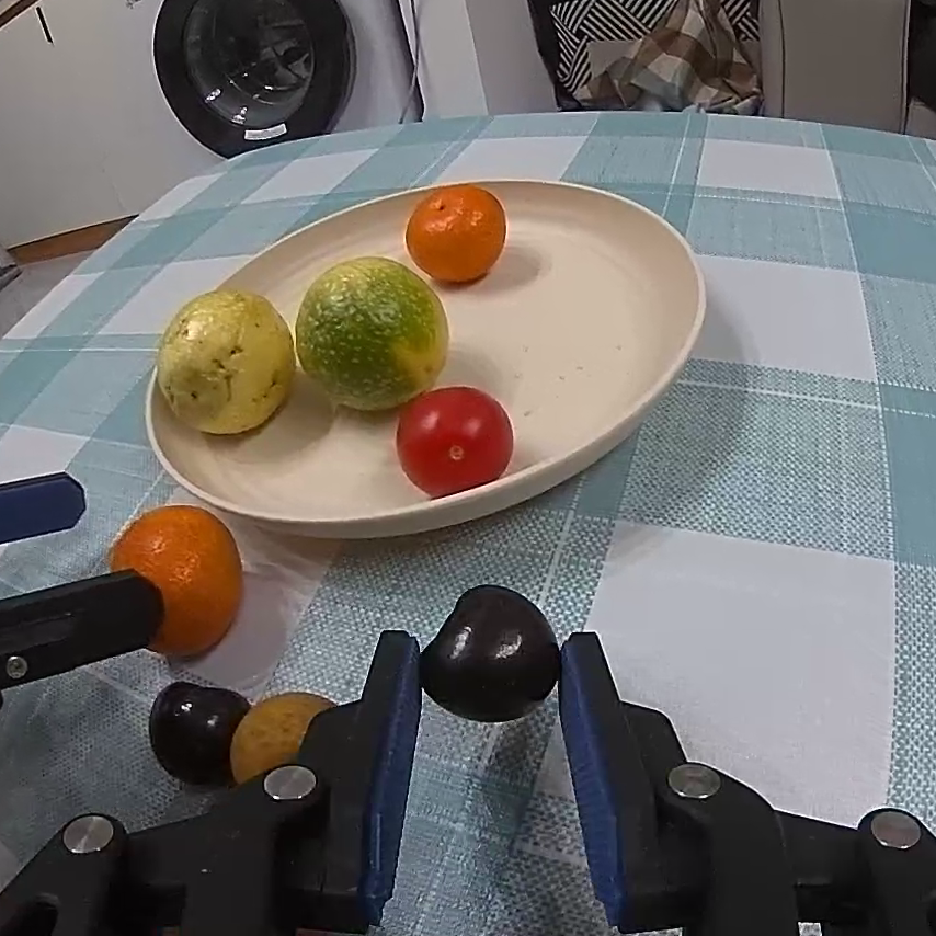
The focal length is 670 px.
(1) If you removed whichever of the dark plum or the loose orange at <184, 575> is further right in the image, which would remain?
Solution: the loose orange
(2) A lid slides in horizontally and hides the tan fruit at <281, 734> only after hiding the dark plum. From which side of the image does it enter: left or right?
Solution: right
